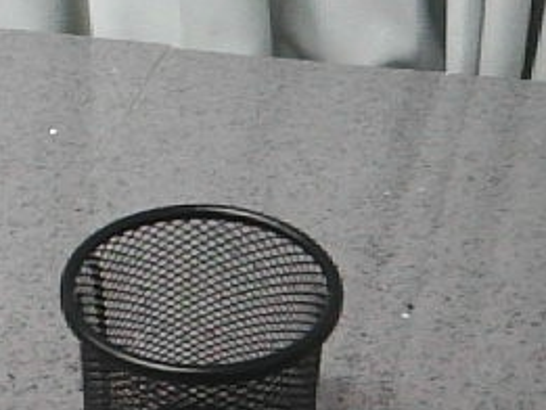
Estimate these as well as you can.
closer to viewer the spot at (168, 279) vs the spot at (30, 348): the spot at (168, 279)
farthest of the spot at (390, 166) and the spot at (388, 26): the spot at (388, 26)
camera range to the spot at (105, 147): 586 mm
